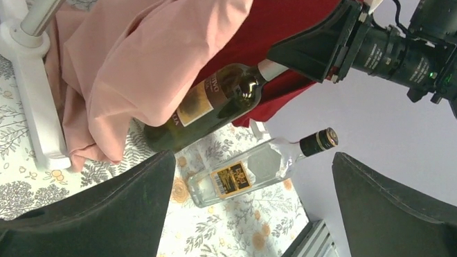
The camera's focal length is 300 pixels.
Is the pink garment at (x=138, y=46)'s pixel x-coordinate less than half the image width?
Yes.
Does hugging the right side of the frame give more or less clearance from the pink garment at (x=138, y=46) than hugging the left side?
More.
